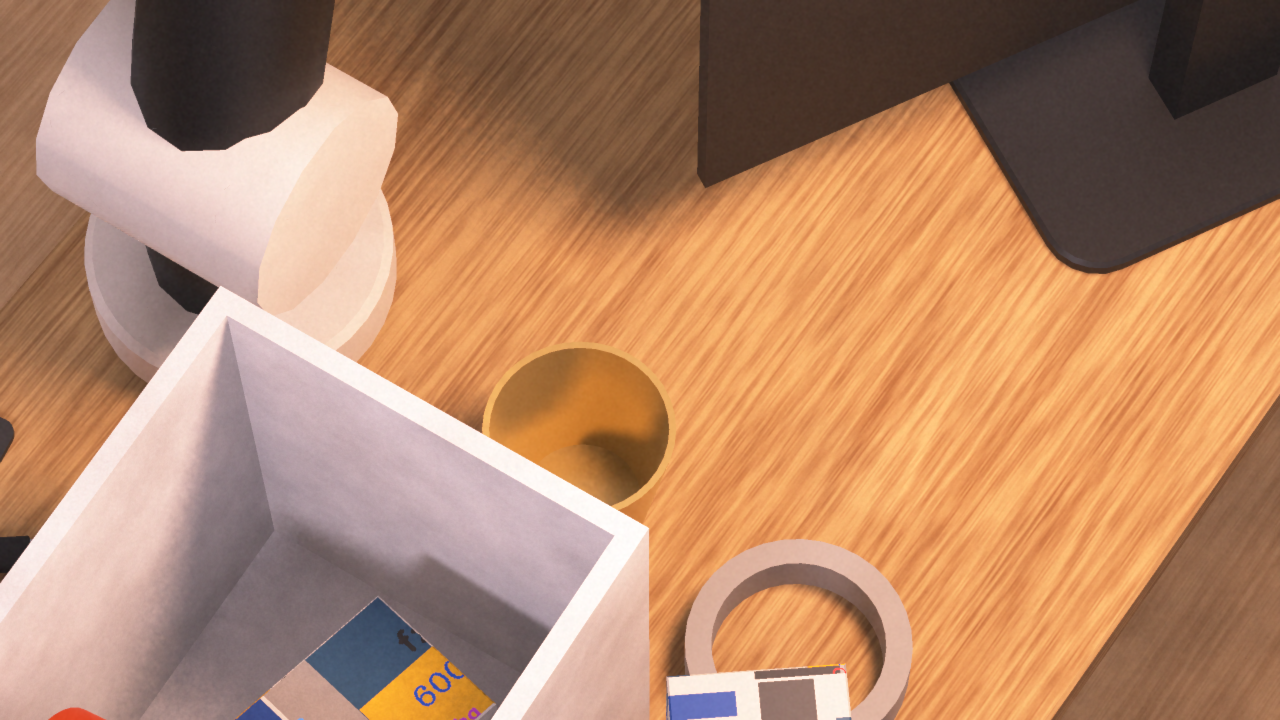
In camera coordinates, the cup located at (588, 421) has a depth of 1.77 m.
The surface at (1217, 447) lies at roughly 1.78 m from the camera.
Measured from the camera, the surface at (321, 241) is 1.71 m away.
When the surface at (66, 207) and the surface at (1222, 42) are compared by camera distance, the farther is the surface at (66, 207).
The distance of the surface at (348, 191) from the surface at (398, 569) is about 0.16 m.
As far as I can tell, the surface at (348, 191) is 1.71 m from the camera.
